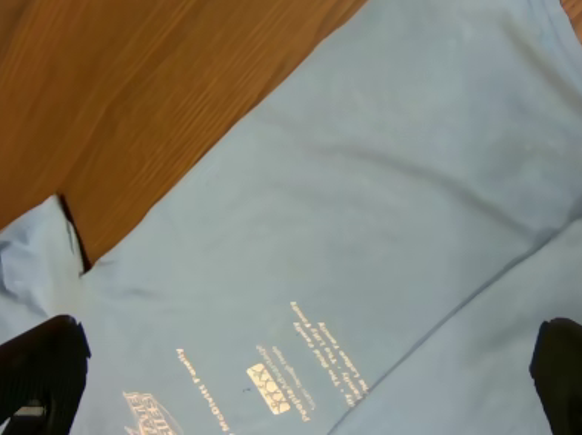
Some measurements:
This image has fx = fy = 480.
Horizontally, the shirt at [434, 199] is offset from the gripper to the right.
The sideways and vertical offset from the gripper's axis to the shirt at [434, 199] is 3.0 inches to the right and 2.8 inches down.
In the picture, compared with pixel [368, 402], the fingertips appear higher.
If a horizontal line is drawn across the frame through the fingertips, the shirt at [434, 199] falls above it.
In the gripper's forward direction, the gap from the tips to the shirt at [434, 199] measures 7.6 inches.
